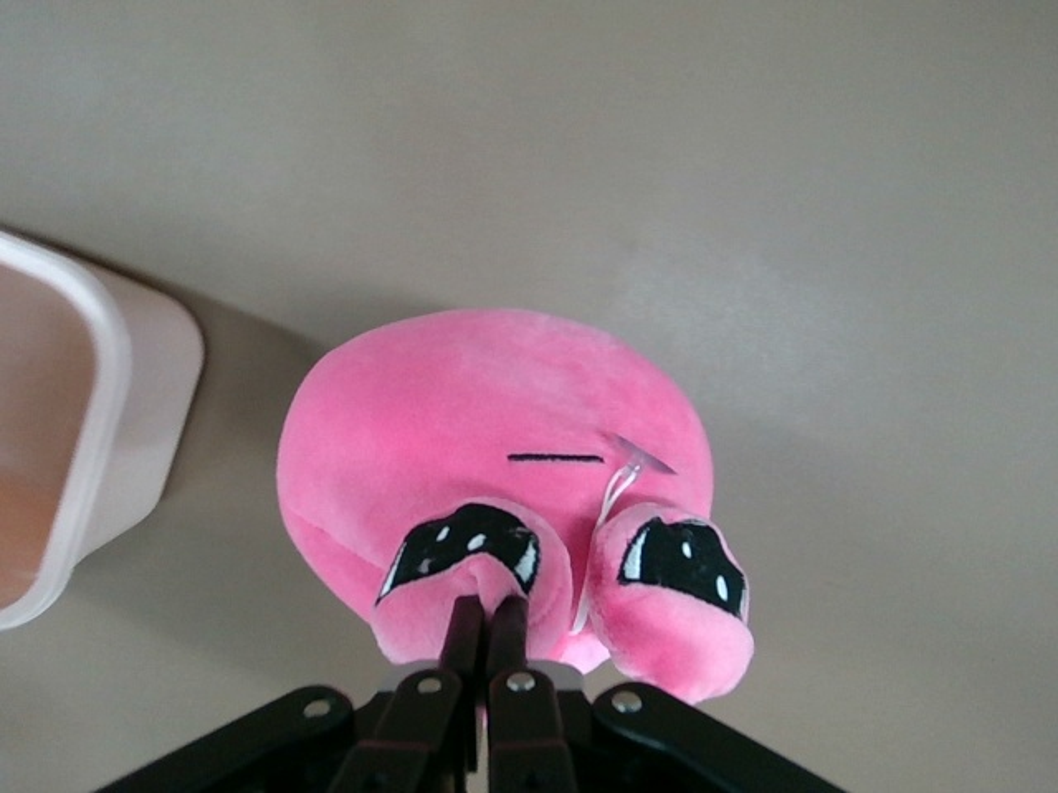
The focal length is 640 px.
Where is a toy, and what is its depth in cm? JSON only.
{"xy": [486, 453], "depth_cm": 21.0}
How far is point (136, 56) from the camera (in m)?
0.472
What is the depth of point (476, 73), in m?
0.464
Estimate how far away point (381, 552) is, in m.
0.207
